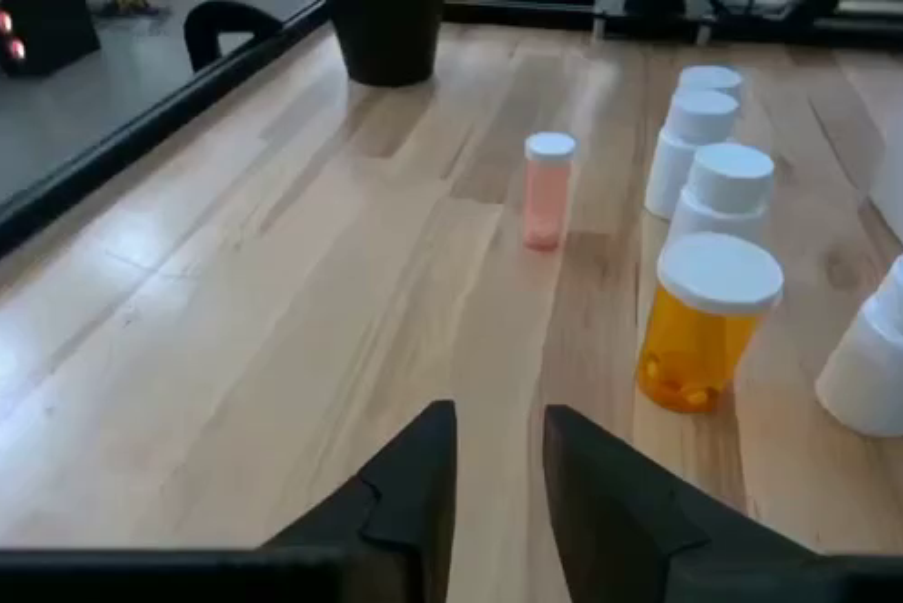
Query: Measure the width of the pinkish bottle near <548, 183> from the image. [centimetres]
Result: ~2.3 cm
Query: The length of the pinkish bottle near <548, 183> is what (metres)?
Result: ~0.065 m
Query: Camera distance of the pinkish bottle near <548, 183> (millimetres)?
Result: ~314 mm
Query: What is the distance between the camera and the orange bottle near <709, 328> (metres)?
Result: ~0.218 m
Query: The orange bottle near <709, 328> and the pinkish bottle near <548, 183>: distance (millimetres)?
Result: ~131 mm
